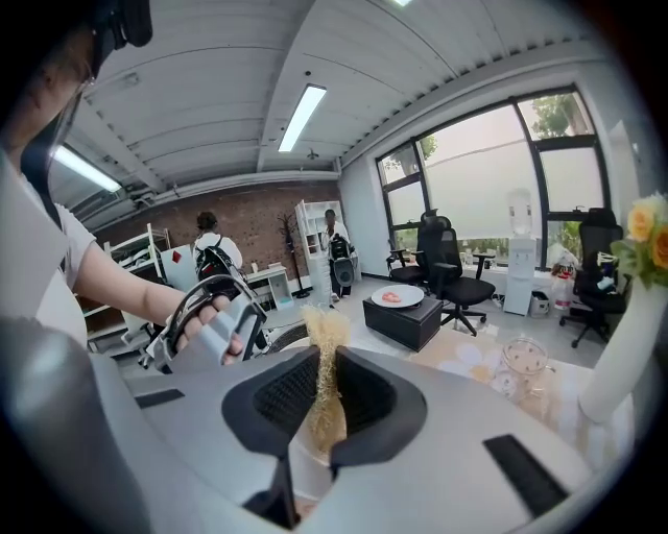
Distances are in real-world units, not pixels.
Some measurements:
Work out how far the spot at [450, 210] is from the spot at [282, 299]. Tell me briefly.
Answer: About 335 centimetres, straight-line.
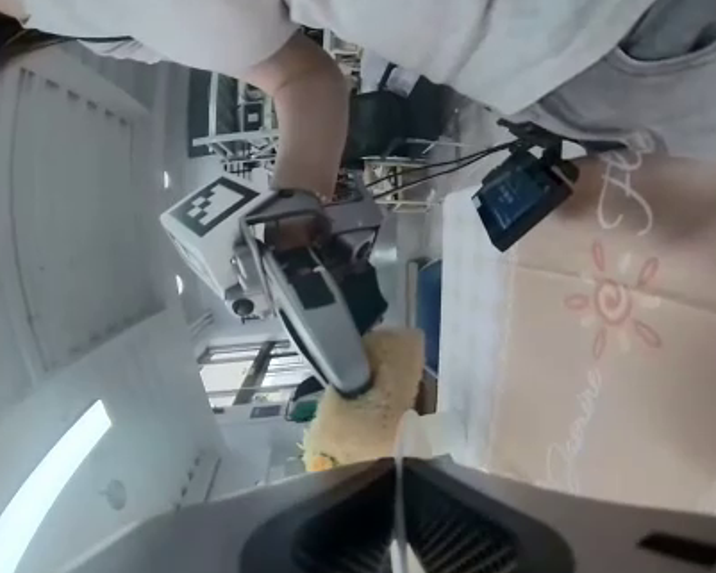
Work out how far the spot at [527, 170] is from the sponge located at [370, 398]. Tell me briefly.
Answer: About 24 centimetres, straight-line.
